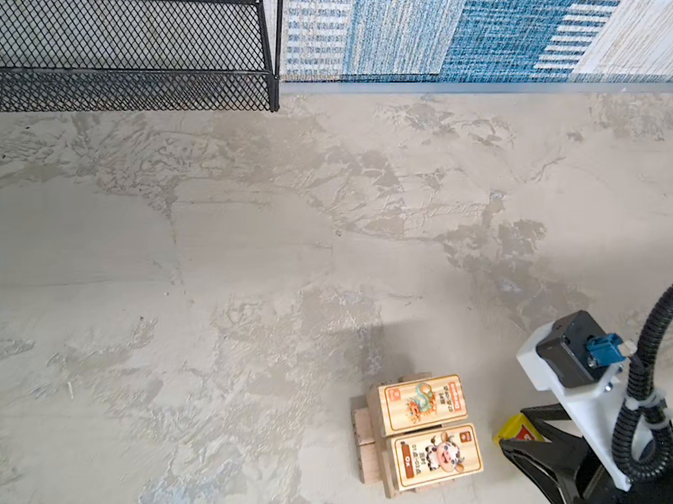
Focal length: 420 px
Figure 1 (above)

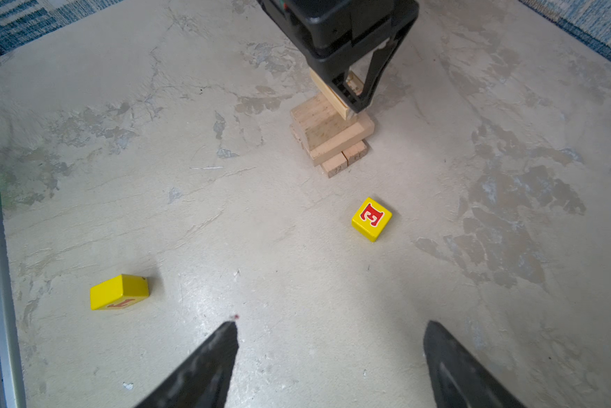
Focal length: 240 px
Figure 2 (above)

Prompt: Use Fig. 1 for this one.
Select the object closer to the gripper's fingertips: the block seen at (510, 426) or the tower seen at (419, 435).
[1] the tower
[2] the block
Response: [1] the tower

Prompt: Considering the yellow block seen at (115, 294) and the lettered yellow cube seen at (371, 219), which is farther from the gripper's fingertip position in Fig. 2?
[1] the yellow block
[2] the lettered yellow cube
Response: [1] the yellow block

